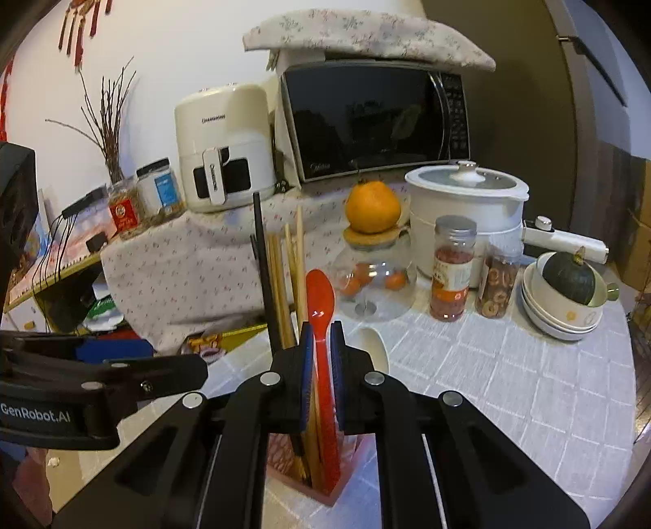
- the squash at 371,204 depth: 31.5 centimetres
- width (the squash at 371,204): 7.6 centimetres
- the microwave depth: 44.1 centimetres
